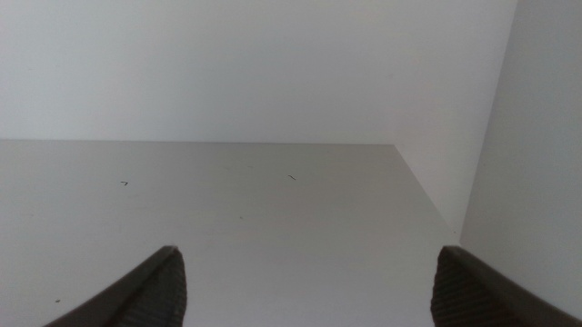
Of pixel x=416, y=306 and pixel x=432, y=178, the one farther from the camera is pixel x=432, y=178.
A string stretched from pixel x=25, y=20 to pixel x=353, y=132 would measure 513 millimeters.
The estimated depth of pixel x=199, y=243 from the camera is 428 millimeters.
The range from the camera to pixel x=25, y=20 is 587 millimeters.
The camera is separated from pixel x=353, y=132 by 681 millimeters.
Pixel x=448, y=114 appears at a camera distance of 672 millimeters.
The distance from the camera to pixel x=519, y=247 is 590 millimeters.
